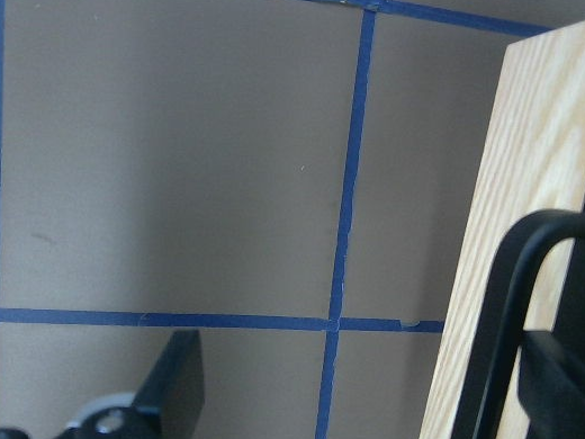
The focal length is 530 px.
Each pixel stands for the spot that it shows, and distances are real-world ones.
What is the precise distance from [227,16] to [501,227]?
0.752ft

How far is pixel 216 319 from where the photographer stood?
38.3 cm

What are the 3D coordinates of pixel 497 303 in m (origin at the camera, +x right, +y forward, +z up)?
(0.053, 0.134, -0.022)

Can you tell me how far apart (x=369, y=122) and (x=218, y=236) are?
0.135 metres

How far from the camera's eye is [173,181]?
0.364m

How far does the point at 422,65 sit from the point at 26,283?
1.024 feet

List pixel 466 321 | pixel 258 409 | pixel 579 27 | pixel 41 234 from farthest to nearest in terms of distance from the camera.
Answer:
pixel 258 409, pixel 41 234, pixel 466 321, pixel 579 27

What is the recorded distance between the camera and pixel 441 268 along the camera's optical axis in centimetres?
40.2

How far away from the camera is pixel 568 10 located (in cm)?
38.4

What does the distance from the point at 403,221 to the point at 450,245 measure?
0.144 ft

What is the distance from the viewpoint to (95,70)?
34.7 cm

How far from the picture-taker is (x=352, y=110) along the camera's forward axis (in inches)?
14.70

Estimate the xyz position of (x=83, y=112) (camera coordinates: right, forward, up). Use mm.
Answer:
(-135, 349, 70)

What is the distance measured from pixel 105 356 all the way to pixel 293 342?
5.22 inches

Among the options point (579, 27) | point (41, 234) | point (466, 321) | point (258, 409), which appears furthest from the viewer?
point (258, 409)

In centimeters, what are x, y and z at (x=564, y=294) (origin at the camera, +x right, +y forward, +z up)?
(8.5, 16.1, -2.4)

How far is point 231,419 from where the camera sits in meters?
0.397

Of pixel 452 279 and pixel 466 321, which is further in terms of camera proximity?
pixel 452 279

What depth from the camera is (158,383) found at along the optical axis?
11.7 centimetres

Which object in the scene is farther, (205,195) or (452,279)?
(452,279)

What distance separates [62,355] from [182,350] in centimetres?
28.1

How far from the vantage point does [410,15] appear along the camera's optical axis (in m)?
0.368
